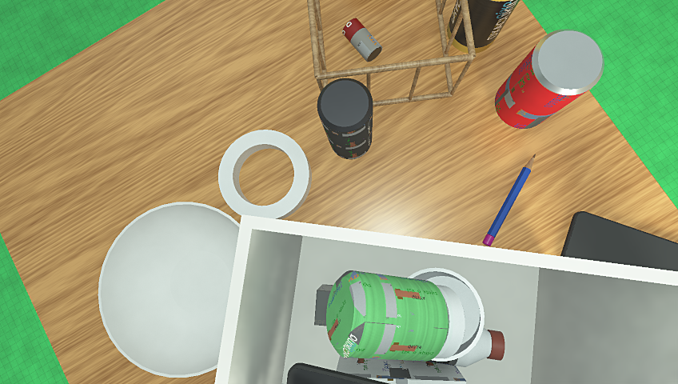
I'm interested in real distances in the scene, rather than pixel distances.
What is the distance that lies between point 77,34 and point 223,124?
1.318 meters

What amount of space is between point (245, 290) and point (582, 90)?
348 millimetres

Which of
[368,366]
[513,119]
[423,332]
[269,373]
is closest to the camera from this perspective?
[423,332]

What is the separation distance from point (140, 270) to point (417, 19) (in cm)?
47.0

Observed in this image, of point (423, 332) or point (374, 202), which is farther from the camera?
point (374, 202)

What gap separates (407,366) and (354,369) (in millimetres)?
58

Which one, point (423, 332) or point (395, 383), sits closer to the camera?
point (423, 332)

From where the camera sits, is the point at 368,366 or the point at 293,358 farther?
the point at 293,358

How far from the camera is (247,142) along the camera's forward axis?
19.24 inches

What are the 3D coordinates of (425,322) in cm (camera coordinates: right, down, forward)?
(6.3, 9.5, 28.8)

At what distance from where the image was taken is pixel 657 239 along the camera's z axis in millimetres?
455

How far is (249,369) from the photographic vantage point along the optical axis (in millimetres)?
314

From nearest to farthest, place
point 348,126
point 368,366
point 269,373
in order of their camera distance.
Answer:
point 348,126 < point 269,373 < point 368,366

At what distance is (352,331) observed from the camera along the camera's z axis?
273 millimetres

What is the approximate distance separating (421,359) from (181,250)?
330 mm

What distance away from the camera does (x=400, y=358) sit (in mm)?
294

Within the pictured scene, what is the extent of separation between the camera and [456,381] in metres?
0.383

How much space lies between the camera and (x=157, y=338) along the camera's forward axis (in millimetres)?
469

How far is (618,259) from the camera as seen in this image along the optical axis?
0.455 meters

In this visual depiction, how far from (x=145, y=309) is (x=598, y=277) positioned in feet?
1.583

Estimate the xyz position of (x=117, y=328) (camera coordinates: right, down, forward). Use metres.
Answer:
(-0.251, 0.154, 0.449)

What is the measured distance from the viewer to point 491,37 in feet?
1.544

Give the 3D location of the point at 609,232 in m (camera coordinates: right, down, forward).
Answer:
(0.313, 0.047, 0.460)
